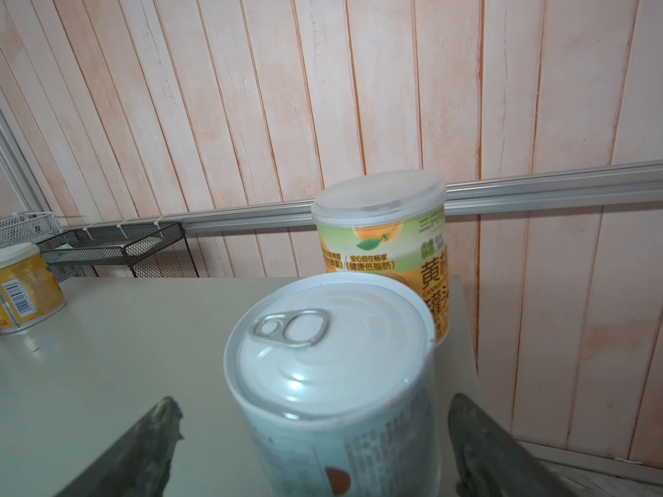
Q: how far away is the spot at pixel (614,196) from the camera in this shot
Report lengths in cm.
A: 30.5 centimeters.
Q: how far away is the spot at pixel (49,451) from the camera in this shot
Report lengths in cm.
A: 15.2 centimeters.
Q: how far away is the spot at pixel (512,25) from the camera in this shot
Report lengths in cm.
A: 30.3 centimeters.
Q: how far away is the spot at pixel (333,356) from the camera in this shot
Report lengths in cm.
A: 9.4 centimeters.
